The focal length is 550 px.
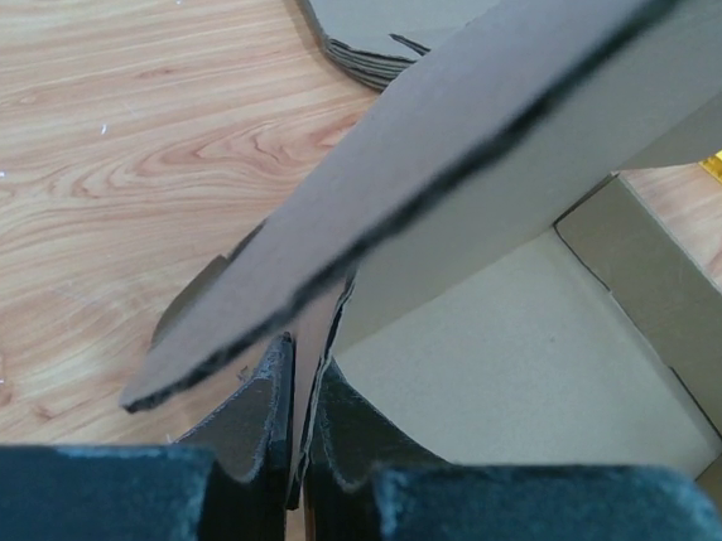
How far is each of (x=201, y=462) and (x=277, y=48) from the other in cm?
40.4

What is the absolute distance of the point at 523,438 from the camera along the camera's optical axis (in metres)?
0.33

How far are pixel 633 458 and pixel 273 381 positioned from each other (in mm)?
314

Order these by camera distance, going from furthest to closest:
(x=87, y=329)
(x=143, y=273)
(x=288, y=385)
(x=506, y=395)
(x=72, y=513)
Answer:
(x=506, y=395), (x=143, y=273), (x=87, y=329), (x=288, y=385), (x=72, y=513)

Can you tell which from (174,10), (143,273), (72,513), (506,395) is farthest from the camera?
(174,10)

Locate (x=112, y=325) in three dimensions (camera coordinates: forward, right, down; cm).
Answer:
(27.5, -13.1, 2.9)

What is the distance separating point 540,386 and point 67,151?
318 millimetres

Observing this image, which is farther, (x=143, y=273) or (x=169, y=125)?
(x=169, y=125)

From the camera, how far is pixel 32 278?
10.66 inches

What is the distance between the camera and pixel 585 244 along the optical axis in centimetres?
38.4

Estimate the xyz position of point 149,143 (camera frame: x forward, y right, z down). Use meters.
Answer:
(0.328, -0.131, -0.079)

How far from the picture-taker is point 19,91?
12.29 inches

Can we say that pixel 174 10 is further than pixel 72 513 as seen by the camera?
Yes

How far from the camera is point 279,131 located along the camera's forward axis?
36.4 cm

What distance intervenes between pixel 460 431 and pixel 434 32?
0.30 metres

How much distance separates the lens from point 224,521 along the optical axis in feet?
0.13

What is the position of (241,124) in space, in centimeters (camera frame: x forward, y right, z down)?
(35.6, -7.9, -9.7)

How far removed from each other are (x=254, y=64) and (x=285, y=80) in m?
0.02

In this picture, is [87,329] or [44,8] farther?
[44,8]

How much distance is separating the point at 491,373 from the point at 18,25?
371 mm

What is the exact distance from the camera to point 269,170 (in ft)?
1.14

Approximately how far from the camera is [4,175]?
0.943ft

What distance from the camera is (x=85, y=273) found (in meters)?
0.28
